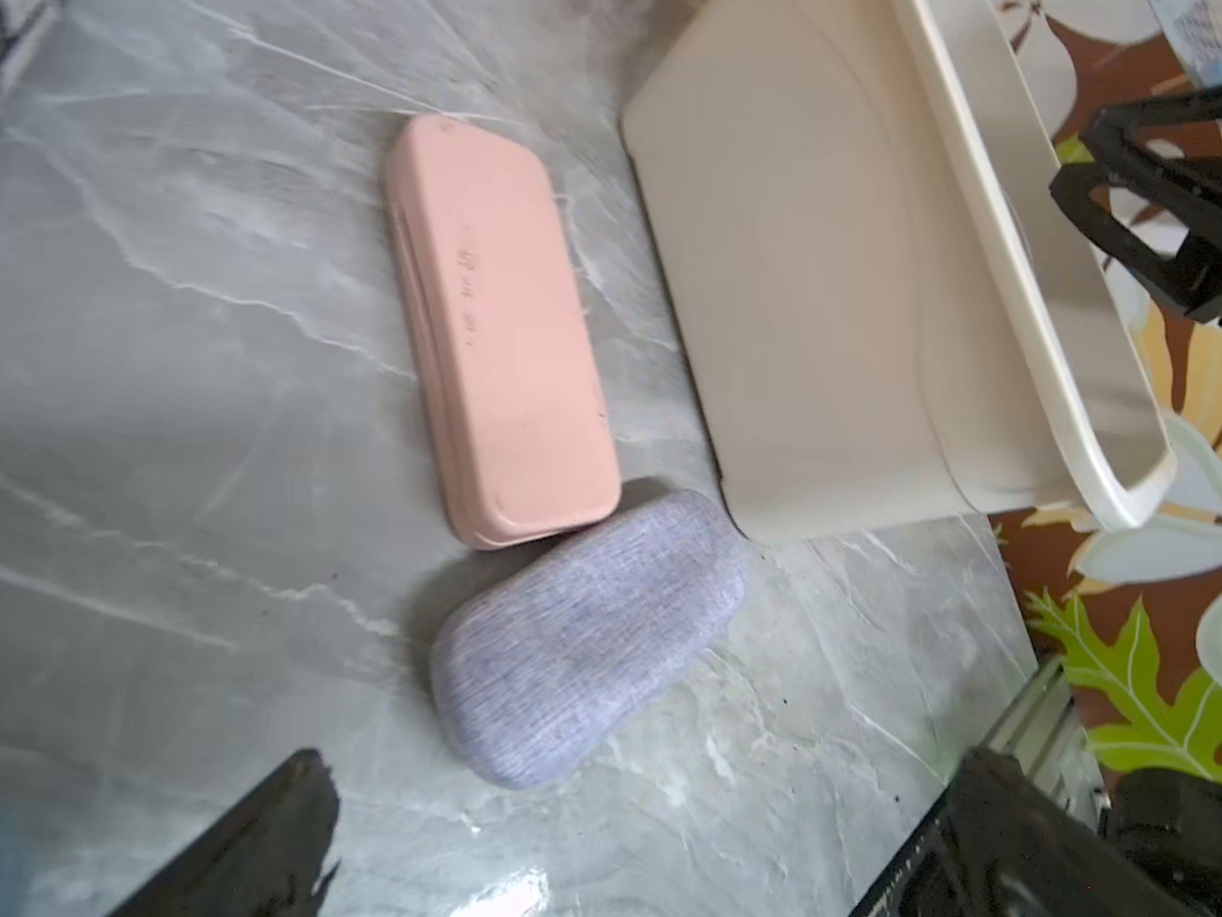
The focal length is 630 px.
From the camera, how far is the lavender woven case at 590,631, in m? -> 0.228
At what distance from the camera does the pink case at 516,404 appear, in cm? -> 23.5
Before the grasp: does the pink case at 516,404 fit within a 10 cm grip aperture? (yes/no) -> Yes
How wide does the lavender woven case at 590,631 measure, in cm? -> 6.2
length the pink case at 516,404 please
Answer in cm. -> 16.2
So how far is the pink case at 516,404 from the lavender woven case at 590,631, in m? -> 0.083
